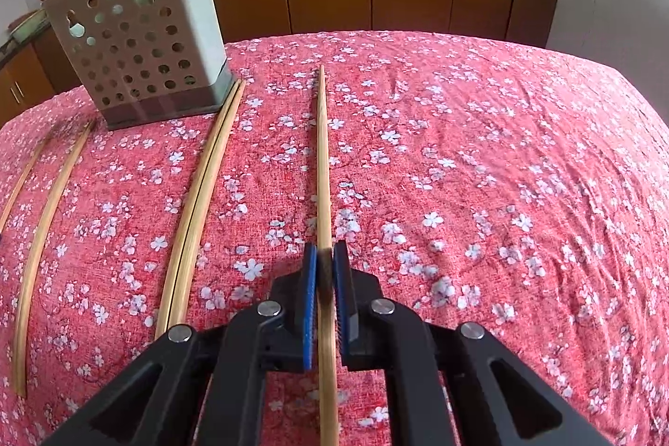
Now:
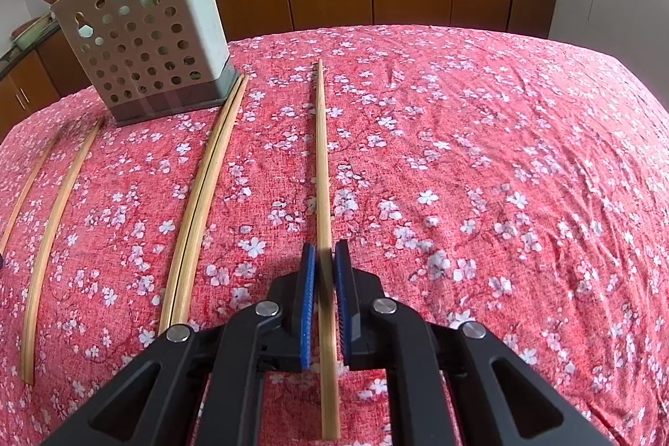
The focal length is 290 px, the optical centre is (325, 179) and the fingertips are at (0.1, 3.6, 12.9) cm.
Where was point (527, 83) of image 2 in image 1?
[531, 97]
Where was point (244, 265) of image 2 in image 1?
[241, 288]
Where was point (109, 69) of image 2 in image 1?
[101, 70]
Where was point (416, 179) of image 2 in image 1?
[421, 200]
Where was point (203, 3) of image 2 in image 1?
[200, 3]
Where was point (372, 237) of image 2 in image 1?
[375, 262]
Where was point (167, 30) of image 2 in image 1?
[162, 31]
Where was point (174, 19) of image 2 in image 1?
[169, 19]
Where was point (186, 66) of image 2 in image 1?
[181, 70]
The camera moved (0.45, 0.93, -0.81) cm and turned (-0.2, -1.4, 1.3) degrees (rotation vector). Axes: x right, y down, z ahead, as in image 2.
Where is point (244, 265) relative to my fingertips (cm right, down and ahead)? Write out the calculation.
Same point in image 1: (241, 288)
Lens distortion: too large to triangulate
Estimated depth ≈ 13.3 cm
Right of the camera ≈ -3.9 cm
Down from the camera ≈ 4.2 cm
Offset = (right, down, depth) − fingertips = (-3.9, 4.2, 13.3) − (0.1, 3.6, 12.9) = (-4.0, 0.6, 0.4) cm
If I closed now, would that point be between the fingertips? maybe
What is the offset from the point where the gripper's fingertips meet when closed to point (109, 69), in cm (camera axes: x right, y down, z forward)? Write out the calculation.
Same point in image 1: (101, 70)
Lens distortion: too large to triangulate
Estimated depth ≈ 18.4 cm
Right of the camera ≈ -18.5 cm
Down from the camera ≈ -9.4 cm
Offset = (right, down, depth) − fingertips = (-18.5, -9.4, 18.4) − (0.1, 3.6, 12.9) = (-18.6, -13.0, 5.5) cm
If I closed now, would that point be between the fingertips? no
